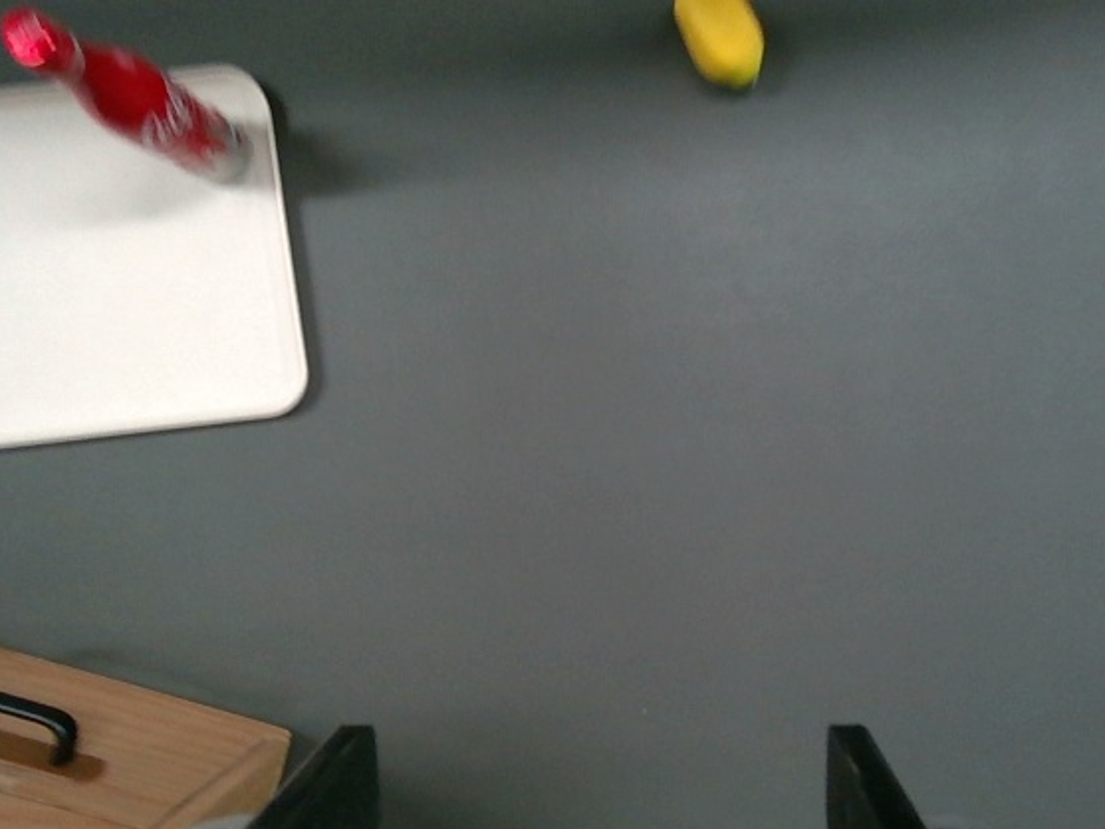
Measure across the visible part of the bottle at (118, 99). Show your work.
Physical size ≈ 4.9 cm
Edges: (103, 126), (142, 57)
Apparent size = √((142 - 103)² + (126 - 57)²) = 79 px
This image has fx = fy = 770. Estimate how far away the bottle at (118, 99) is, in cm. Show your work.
Distance from the camera = focal length × physical size / apparent size = 770 × 4.9 / 79 = 47.8 cm
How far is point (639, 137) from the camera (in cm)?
58.7
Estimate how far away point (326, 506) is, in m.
0.604
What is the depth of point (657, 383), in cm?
60.3
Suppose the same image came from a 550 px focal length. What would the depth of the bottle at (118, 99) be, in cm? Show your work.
Distance from the camera = focal length × physical size / apparent size = 550 × 4.9 / 79 = 34.1 cm
